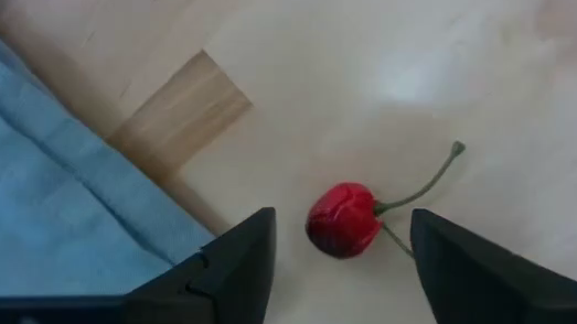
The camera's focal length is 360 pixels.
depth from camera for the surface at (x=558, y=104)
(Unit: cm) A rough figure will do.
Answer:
11 centimetres.
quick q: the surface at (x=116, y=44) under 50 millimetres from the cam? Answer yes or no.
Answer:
No.
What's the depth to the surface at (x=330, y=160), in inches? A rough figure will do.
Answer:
5 inches.
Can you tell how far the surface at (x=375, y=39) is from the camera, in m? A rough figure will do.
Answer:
0.10 metres.
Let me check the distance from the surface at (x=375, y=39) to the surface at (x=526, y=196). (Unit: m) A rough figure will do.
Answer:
0.07 metres.
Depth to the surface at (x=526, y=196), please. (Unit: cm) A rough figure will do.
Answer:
12 centimetres.
